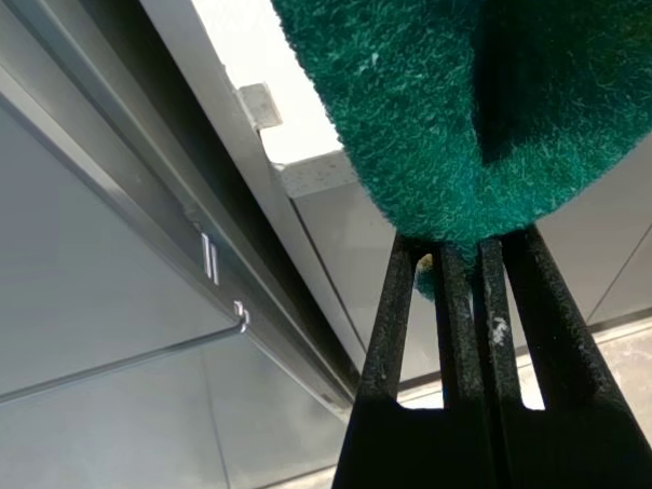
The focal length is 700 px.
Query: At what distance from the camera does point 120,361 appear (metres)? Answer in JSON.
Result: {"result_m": 0.439}
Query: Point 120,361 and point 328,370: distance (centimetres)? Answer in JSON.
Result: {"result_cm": 26.4}
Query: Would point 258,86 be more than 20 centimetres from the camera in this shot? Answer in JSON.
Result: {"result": true}
